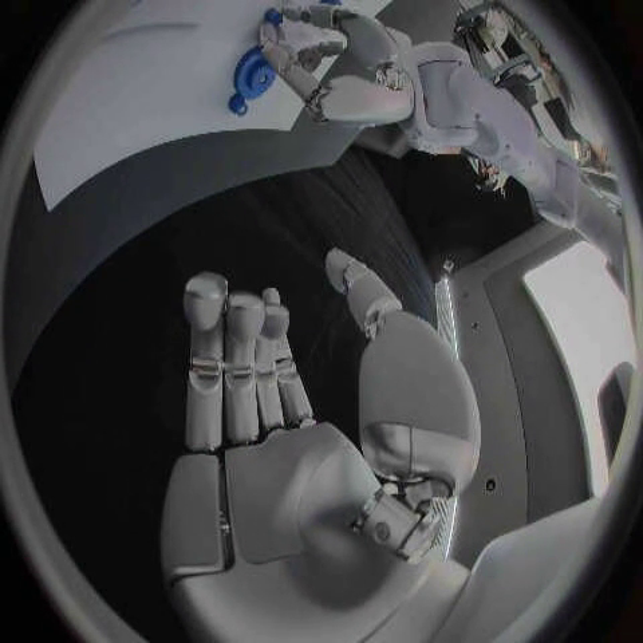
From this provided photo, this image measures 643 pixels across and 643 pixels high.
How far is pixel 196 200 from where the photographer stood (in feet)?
0.81

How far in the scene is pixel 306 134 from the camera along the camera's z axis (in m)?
0.35

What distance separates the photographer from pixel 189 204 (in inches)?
9.46

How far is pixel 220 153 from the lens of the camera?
212 millimetres

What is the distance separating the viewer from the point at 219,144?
0.636 feet

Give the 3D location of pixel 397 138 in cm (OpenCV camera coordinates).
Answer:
(58.3, -105.0, 97.3)

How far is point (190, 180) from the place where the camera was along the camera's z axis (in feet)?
0.67

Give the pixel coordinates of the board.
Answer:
[134, 95]

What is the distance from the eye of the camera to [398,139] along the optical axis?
976mm

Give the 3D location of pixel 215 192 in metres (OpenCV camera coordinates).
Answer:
(-0.192, -0.194, 0.278)

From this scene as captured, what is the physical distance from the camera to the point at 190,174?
0.20 m
